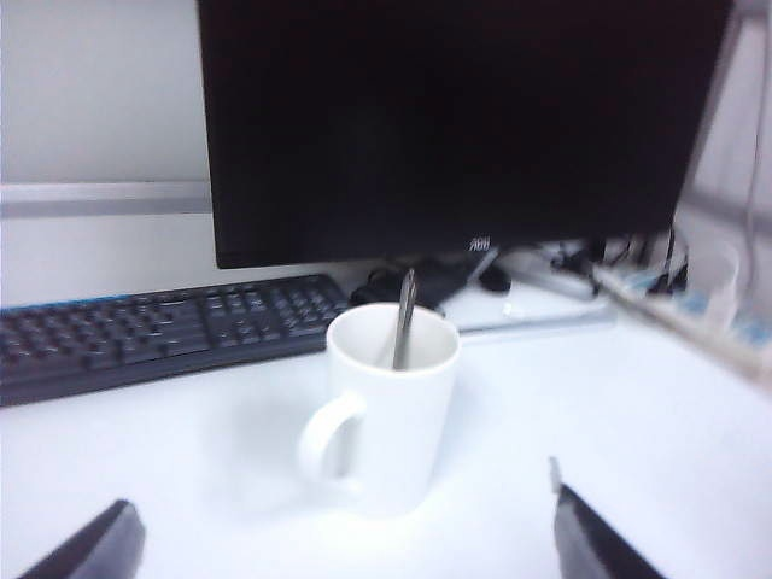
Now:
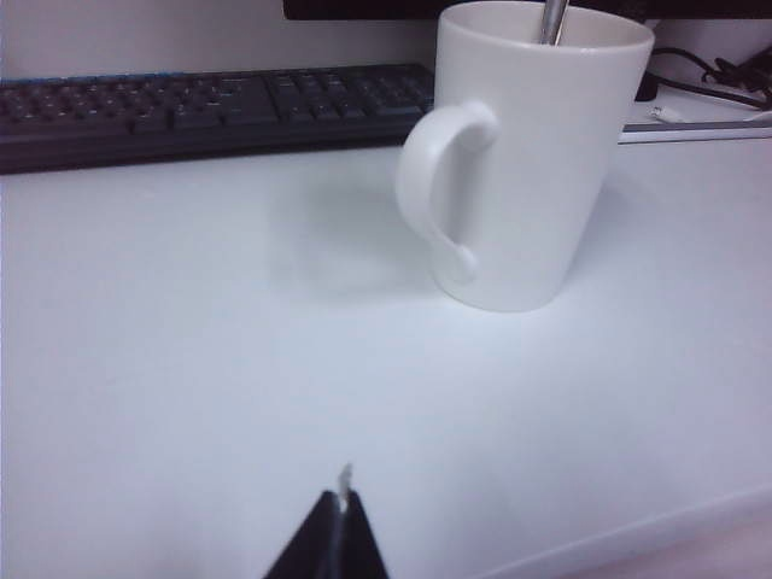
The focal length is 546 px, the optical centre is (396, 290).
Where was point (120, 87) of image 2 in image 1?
[73, 317]
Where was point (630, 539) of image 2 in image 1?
out of view
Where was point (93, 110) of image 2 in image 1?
[52, 347]
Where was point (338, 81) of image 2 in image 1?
[259, 300]
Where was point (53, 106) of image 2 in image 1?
[17, 344]
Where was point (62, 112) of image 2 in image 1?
[25, 351]
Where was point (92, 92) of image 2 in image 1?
[50, 324]
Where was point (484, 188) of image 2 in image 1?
[361, 445]
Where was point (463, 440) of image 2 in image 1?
out of view
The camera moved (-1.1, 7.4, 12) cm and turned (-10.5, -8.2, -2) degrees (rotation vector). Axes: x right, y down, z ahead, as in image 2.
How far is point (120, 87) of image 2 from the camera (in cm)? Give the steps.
Same point in image 1: (73, 317)
Lens distortion: small
Corrected for the turn = (73, 317) rotated by (10.5, 8.2, 2) degrees = (170, 209)
Disparity in y = 209 - 87 = 122 px
Pixels from centre = 209 - 290 = -81 px
Depth = (focal length · move down - pixels from centre · move ahead) / disparity = (546 · 7.4 - (-81) · 12) / 122 = (4040.4 - (-972)) / 122 = 5012.4 / 122 = 41.1 cm
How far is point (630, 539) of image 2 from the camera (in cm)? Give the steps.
Same point in image 1: out of view, so can't triangulate
Depth ≈ 17.8 cm
